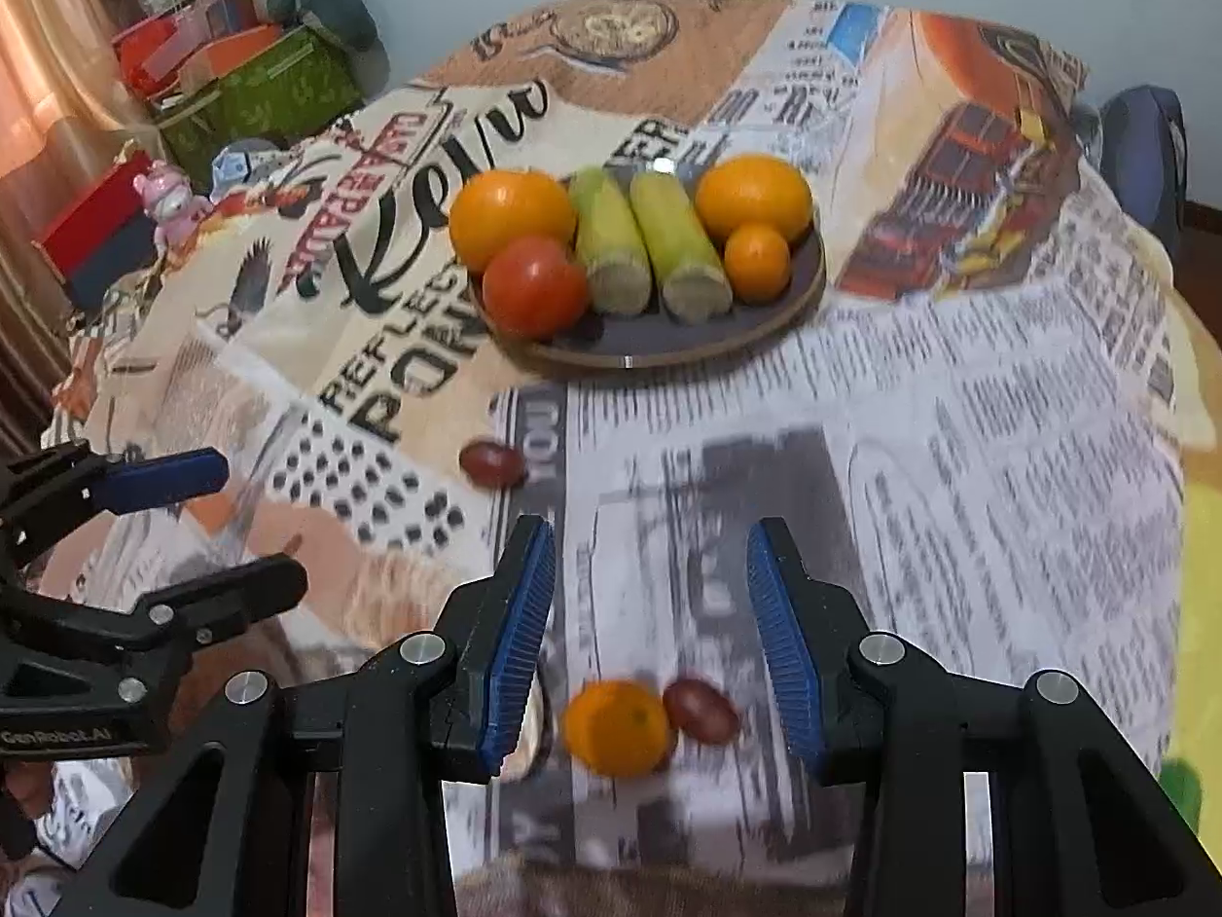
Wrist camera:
Q: How wide does the hand have to open to take the small orange at <758, 256>? A rough figure will do. Tell me briefly.
A: Side to side, the width of the small orange at <758, 256> is about 3 centimeters.
Q: Would the red tomato go between two walls 6.3 centimeters apart? Write 1 for yes and 0 for no.
A: 1
Q: Distance of the dark round plate at <650, 340> relative to the red tomato at <530, 291>? A rough figure will do. Tell me briefly.
A: From the red tomato at <530, 291> to the dark round plate at <650, 340> it is 6 centimeters.
